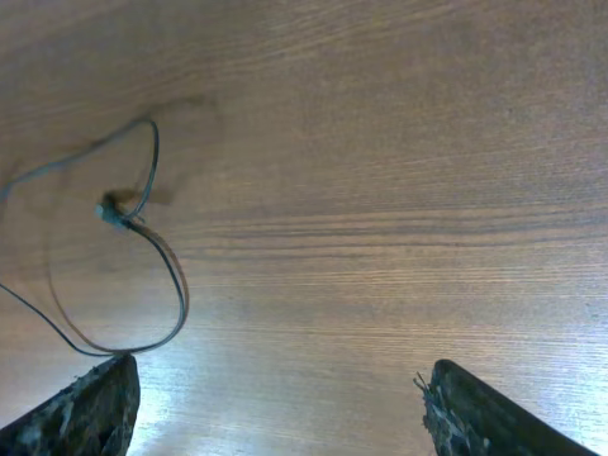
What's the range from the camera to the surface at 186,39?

Around 39.0 cm.

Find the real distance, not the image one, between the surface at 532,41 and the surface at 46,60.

Around 49.0 cm.

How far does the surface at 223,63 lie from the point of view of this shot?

Around 37.9 cm.

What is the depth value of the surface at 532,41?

Around 29.3 cm.

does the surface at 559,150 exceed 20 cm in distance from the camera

Yes.

